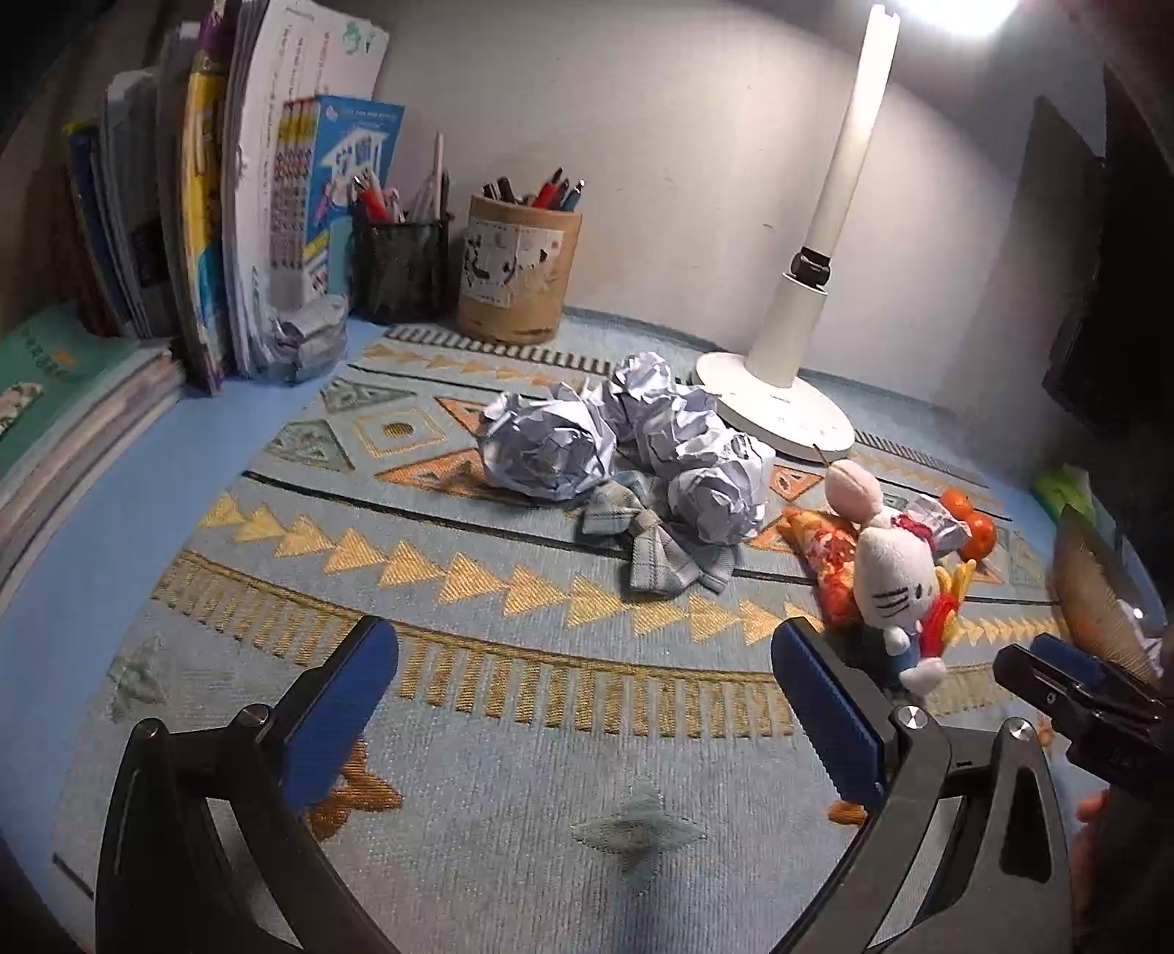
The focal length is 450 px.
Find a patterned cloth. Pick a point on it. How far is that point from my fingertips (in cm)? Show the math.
Where the fingertips would meet: pixel (580, 607), depth ~ 13.1 cm
Patterned cloth: pixel (670, 561), depth ~ 20.2 cm
Ahead = object depth - fingertip depth = 20.2 - 13.1 = 7.1 cm
Right of the fingertips ~ 4.1 cm
Down from the fingertips ~ -0.2 cm
Total distance = sqrt(ahead**2 + right**2 + down**2) = sqrt(7.1**2 + 4.1**2 + (-0.2)**2) = 8.2 cm
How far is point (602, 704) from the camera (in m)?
0.154
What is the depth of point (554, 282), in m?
0.348
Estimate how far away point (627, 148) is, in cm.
32.9
